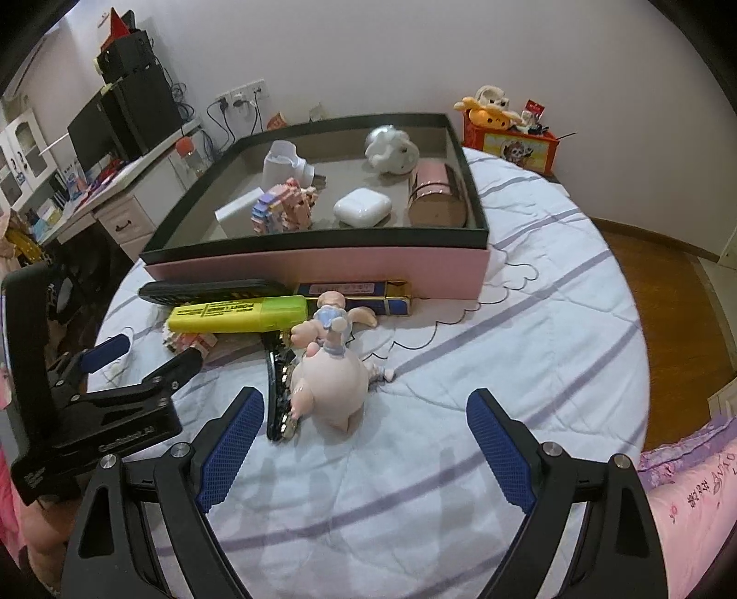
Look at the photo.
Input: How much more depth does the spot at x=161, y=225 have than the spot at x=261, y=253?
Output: 1.6 inches.
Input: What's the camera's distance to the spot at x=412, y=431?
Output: About 5.7 inches from the camera.
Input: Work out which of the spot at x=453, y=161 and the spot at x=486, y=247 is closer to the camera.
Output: The spot at x=486, y=247 is nearer the lens.
